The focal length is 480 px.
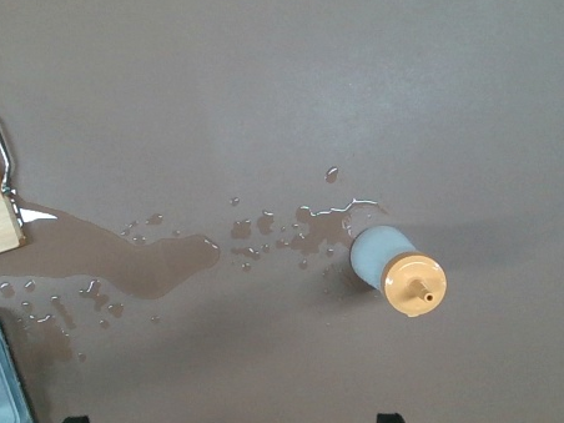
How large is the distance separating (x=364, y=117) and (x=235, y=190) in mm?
170

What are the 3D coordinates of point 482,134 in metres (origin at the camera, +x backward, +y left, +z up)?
(-0.560, -0.227, 0.087)

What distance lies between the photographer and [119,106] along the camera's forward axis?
0.56 m

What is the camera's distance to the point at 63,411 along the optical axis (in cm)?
59.0

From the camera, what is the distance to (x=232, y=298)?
0.58 metres

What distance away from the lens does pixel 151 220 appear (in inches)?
22.48

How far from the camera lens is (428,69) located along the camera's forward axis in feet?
1.82

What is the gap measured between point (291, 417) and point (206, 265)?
22.0 centimetres

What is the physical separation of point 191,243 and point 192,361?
0.483 feet

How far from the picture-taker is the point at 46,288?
578mm

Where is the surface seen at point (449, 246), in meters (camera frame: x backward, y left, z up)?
(-0.571, -0.197, -0.042)

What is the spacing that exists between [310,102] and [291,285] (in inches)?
8.38

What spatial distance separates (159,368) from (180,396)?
0.04m

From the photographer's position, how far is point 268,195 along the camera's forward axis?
56.8 centimetres

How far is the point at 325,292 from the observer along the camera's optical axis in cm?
57.7

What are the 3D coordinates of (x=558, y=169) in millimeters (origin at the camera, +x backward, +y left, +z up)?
(-562, -316, 48)

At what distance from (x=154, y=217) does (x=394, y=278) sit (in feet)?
0.98

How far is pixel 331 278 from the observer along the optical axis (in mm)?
575

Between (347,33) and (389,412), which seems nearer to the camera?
(347,33)
